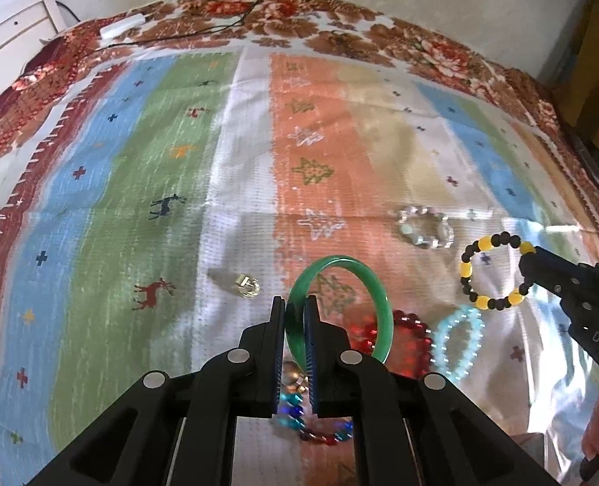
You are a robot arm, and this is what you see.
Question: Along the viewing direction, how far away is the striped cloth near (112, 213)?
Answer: 210 mm.

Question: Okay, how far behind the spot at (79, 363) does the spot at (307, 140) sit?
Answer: 168 mm.

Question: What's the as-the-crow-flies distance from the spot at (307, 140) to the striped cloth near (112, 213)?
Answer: 228 mm.

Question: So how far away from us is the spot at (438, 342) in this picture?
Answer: 197 mm.

